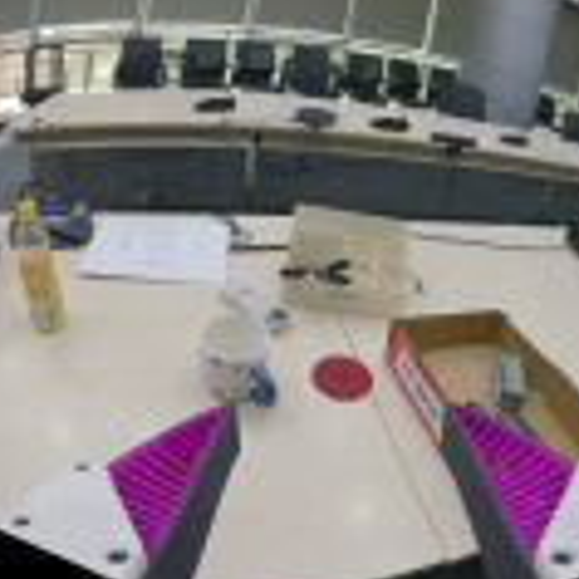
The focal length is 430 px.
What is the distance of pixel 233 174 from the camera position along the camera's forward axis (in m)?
2.148

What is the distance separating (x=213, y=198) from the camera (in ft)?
7.175

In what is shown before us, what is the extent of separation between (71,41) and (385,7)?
13.936 ft

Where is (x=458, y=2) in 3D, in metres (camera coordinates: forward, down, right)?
(5.159, -4.424, 2.511)

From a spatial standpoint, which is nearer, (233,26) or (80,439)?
(80,439)

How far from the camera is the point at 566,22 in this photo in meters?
5.558

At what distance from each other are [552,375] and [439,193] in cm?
184.3

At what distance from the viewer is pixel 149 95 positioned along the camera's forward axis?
7.614 ft

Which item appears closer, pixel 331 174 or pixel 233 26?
pixel 331 174

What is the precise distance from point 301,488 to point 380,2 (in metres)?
6.235

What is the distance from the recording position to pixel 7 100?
4067 mm

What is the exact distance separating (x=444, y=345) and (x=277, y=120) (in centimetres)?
160.4

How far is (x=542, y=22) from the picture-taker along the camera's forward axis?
3.269 meters

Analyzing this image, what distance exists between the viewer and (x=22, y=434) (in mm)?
456

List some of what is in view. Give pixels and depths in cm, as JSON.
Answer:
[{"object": "pale table", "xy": [41, 414], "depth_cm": 49.0}, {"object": "open cardboard box", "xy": [473, 360], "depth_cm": 66.8}]

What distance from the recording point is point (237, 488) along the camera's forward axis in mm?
456

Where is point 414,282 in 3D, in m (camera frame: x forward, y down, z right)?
(0.864, -0.013, 0.258)

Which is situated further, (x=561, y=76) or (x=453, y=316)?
(x=561, y=76)
